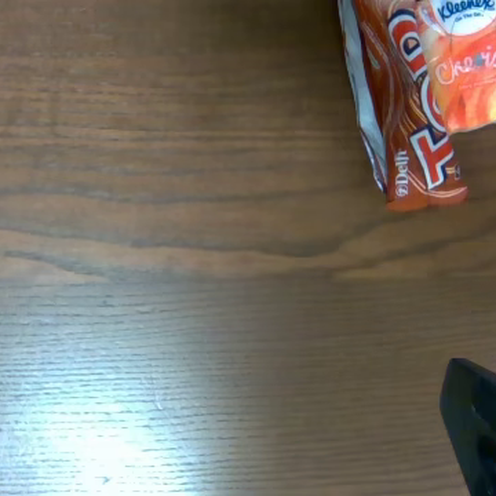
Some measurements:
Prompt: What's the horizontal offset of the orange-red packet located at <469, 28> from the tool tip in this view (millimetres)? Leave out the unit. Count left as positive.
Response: -140

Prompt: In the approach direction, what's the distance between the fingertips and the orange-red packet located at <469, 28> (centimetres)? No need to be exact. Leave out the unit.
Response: 19

